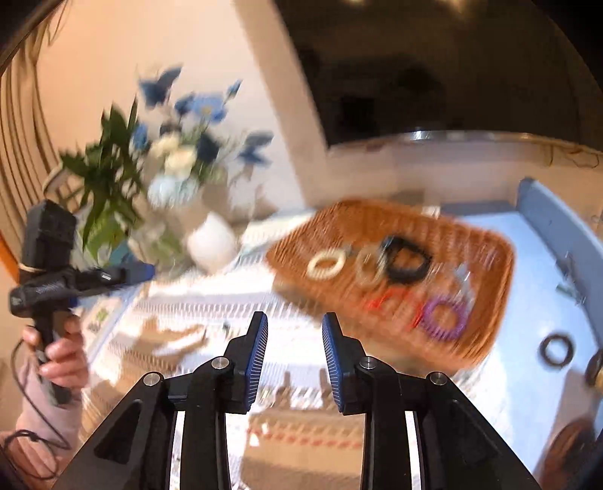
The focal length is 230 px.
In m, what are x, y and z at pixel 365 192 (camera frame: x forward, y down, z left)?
(0.423, -0.125, -0.132)

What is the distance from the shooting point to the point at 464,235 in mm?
238

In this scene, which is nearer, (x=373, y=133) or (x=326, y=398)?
(x=326, y=398)

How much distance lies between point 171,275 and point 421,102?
23.56 inches

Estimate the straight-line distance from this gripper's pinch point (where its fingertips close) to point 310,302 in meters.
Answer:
0.187

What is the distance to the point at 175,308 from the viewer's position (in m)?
0.402

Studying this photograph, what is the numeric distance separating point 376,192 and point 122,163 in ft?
1.663

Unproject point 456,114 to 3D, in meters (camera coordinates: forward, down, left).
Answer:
(0.203, -0.185, -0.205)

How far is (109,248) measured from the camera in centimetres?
58.7

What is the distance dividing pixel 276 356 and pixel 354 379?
0.682 feet

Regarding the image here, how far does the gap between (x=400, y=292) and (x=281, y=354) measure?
157 millimetres

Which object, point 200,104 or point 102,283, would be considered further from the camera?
point 200,104

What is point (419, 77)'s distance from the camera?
0.625ft

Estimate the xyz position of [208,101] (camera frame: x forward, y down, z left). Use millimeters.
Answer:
(266, -229, 130)

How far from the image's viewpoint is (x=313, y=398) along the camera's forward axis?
203mm

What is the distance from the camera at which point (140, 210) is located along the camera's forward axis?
1.407ft

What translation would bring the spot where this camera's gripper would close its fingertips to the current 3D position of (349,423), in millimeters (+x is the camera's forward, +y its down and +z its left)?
(42, 117, -47)

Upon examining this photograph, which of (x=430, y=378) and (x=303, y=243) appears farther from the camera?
(x=303, y=243)

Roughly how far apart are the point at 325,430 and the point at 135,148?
1.786ft

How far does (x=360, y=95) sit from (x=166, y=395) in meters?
0.326

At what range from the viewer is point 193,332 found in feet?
1.102

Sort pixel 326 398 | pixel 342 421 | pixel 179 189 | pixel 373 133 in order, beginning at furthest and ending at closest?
pixel 179 189 > pixel 373 133 > pixel 326 398 > pixel 342 421

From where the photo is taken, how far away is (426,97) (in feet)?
0.669

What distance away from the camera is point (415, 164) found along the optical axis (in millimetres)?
359

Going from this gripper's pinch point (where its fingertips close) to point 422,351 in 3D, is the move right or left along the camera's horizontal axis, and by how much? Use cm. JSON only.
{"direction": "right", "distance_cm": 9.3}

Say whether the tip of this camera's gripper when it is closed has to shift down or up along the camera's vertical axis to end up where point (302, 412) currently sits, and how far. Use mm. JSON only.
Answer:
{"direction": "down", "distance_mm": 117}

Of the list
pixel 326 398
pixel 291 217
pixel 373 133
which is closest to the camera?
pixel 326 398
